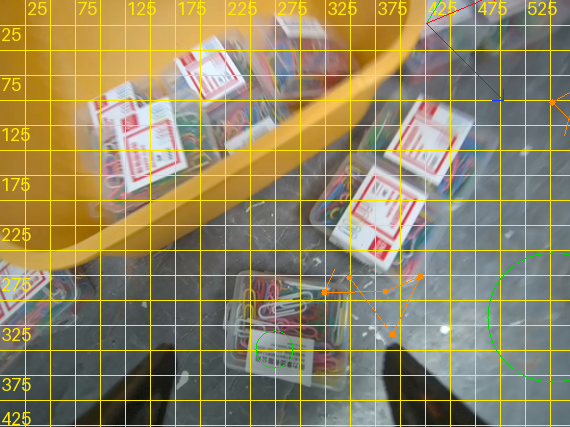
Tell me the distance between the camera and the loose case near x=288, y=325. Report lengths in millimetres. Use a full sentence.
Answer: The z-distance from the camera to the loose case near x=288, y=325 is 133 millimeters.
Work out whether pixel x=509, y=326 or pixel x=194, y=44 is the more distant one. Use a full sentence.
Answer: Between pixel x=509, y=326 and pixel x=194, y=44, the object deeper in the scene is pixel x=194, y=44.
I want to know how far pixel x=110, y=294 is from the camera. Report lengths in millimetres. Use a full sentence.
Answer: Pixel x=110, y=294 appears at a camera distance of 170 millimeters.
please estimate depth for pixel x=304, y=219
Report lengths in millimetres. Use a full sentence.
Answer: From where the picture was taken, pixel x=304, y=219 is about 171 millimeters away.
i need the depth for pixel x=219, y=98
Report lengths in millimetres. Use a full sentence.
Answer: The camera depth at pixel x=219, y=98 is 168 millimeters.
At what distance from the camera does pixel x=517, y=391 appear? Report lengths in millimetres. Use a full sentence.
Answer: From where the picture was taken, pixel x=517, y=391 is about 134 millimeters away.
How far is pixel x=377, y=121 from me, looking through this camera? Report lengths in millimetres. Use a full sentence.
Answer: Pixel x=377, y=121 has a depth from the camera of 162 millimeters.
